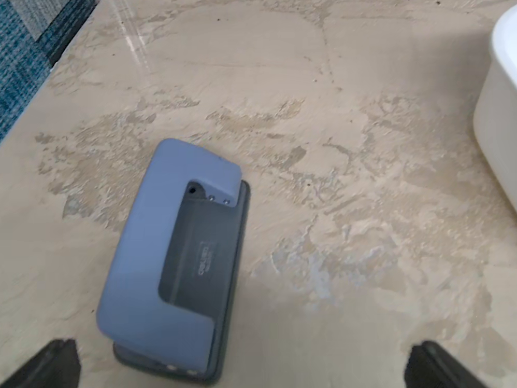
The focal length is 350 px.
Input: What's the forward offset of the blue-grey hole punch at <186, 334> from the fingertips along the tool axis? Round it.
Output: 4cm
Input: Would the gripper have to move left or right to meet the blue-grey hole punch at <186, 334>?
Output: left
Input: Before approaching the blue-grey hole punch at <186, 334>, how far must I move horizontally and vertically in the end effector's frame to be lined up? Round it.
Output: left by 2cm, then down by 4cm
